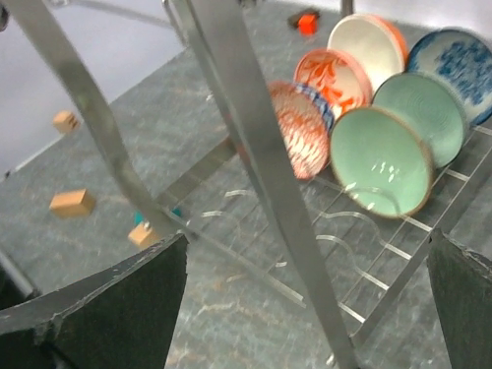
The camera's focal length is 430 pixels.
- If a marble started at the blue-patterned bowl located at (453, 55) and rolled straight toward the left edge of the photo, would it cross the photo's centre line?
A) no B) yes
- B) yes
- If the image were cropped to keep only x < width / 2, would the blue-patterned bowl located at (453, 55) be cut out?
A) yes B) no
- A) yes
